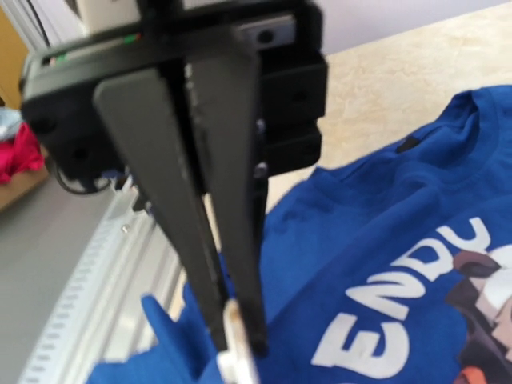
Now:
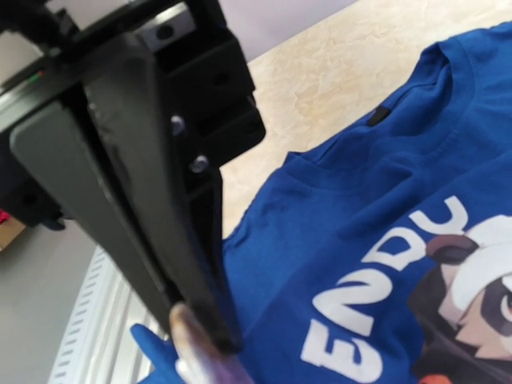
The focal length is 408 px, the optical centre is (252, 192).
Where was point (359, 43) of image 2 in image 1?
[388, 77]
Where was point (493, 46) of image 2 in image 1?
out of view
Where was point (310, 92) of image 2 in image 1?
[335, 114]
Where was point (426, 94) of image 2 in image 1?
[453, 135]
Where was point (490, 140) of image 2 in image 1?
[506, 187]
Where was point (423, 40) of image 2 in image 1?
[450, 86]
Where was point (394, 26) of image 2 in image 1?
[423, 68]
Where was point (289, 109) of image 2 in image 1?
hidden
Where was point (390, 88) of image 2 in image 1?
[415, 125]
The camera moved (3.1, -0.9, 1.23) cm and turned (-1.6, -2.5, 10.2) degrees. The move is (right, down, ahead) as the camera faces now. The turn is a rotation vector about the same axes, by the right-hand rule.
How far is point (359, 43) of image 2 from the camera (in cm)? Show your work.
Same point in image 1: (388, 77)
Lens distortion: too large to triangulate
Estimated depth ≈ 41.9 cm
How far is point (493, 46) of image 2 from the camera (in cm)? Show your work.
Same point in image 1: out of view, so can't triangulate
Estimated depth ≈ 24.5 cm
